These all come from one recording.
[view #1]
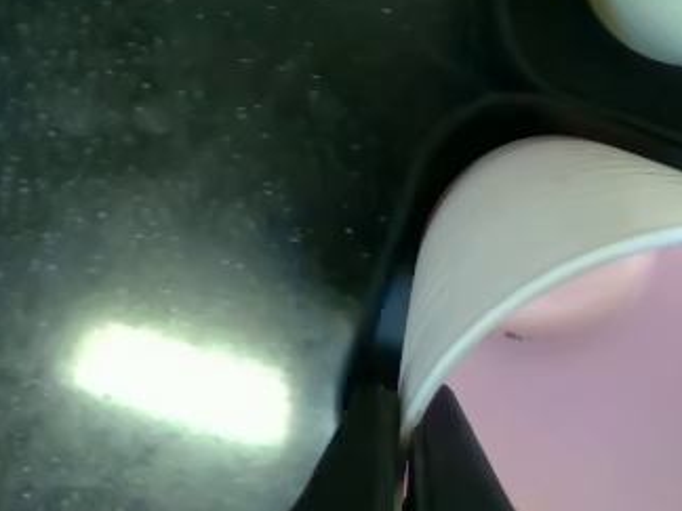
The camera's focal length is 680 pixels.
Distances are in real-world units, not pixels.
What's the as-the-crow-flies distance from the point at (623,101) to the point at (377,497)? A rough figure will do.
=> 5 inches
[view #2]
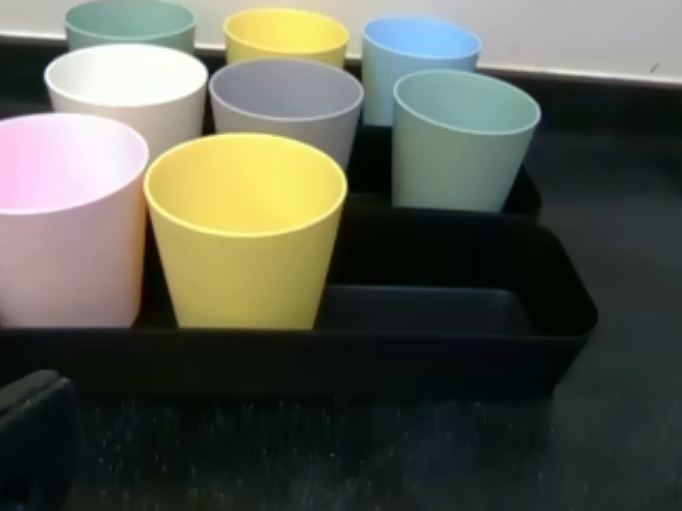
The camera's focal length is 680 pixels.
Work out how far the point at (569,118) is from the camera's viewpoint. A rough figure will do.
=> 21 inches
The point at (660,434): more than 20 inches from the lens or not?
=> no
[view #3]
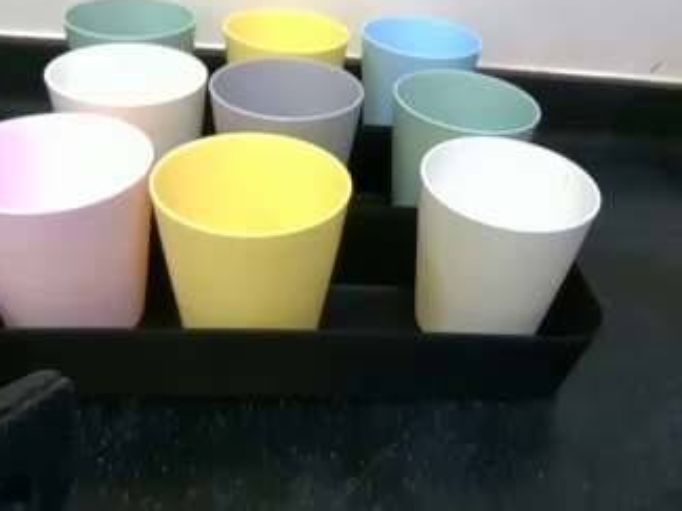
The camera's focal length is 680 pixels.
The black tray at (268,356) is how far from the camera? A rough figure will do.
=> 11 inches
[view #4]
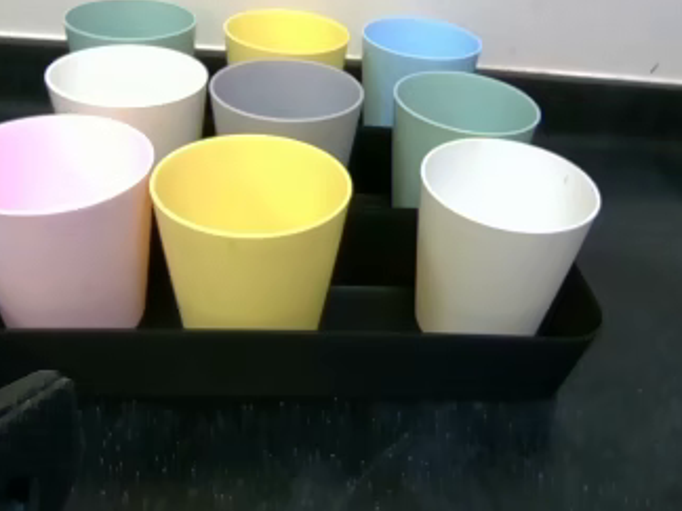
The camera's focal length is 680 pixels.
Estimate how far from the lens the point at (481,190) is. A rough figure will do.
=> 13 inches
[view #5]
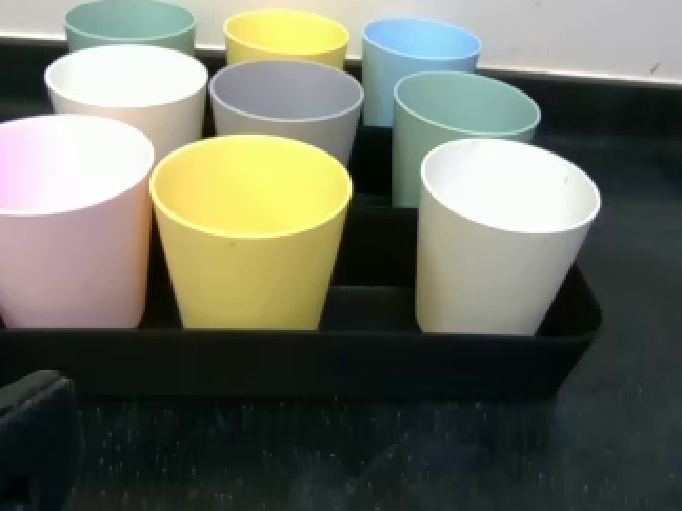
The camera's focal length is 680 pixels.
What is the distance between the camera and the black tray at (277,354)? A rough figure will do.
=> 11 inches
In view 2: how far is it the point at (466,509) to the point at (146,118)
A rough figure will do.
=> 9 inches
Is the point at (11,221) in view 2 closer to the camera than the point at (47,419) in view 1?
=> no
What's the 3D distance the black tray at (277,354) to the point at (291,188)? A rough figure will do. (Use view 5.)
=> 3 inches
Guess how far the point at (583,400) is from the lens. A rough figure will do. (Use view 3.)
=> 12 inches
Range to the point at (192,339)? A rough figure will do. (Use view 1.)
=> 7 inches
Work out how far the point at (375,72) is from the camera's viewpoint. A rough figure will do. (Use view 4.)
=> 17 inches
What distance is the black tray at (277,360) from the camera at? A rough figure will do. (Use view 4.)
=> 11 inches
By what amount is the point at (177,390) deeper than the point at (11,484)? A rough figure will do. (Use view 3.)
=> 8 inches
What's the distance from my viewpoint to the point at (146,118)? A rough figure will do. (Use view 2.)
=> 13 inches
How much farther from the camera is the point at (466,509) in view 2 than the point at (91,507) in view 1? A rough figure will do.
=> 3 inches
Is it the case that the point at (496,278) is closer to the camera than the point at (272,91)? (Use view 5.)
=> yes
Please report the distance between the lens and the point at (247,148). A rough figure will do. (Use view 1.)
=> 7 inches
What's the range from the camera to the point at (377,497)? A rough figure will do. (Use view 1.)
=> 3 inches
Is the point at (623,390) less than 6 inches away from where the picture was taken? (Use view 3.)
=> no
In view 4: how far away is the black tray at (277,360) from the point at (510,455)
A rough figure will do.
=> 4 inches
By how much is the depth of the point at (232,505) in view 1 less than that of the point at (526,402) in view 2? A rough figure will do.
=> 5 inches
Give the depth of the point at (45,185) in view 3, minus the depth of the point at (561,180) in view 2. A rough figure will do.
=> -7 inches
